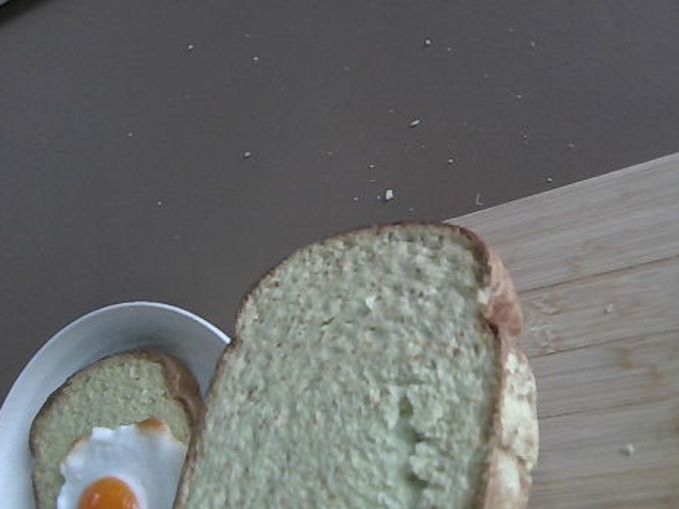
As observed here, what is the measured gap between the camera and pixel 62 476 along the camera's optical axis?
336 mm

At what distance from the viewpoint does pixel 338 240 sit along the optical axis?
0.201m

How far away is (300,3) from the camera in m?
0.365

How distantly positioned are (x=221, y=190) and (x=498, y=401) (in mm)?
243

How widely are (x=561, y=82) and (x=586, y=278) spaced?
0.093 meters

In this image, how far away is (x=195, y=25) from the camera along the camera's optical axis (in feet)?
1.319

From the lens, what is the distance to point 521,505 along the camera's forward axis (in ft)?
0.490

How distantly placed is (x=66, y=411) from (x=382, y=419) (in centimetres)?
23.7

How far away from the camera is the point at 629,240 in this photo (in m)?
0.233

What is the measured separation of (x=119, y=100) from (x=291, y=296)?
0.269m

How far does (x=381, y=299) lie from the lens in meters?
0.183

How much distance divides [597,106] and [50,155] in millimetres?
333

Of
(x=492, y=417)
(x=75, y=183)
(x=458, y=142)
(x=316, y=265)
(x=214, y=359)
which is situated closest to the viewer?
(x=492, y=417)

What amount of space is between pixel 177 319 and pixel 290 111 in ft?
0.390

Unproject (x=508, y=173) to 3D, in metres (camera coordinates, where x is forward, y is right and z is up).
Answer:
(0.284, 0.072, 0.035)

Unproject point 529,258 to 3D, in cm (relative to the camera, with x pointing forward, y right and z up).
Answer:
(25.0, 7.1, -0.1)

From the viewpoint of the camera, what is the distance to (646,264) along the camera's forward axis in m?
0.228

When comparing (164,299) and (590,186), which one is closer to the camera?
(590,186)

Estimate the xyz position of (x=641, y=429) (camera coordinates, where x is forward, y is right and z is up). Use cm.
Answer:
(21.2, 9.8, -5.7)

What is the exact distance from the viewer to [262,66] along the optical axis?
1.210 feet

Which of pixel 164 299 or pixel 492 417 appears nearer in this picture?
pixel 492 417

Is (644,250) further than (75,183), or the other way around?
(75,183)

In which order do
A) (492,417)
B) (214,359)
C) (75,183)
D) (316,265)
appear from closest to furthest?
(492,417) → (316,265) → (214,359) → (75,183)
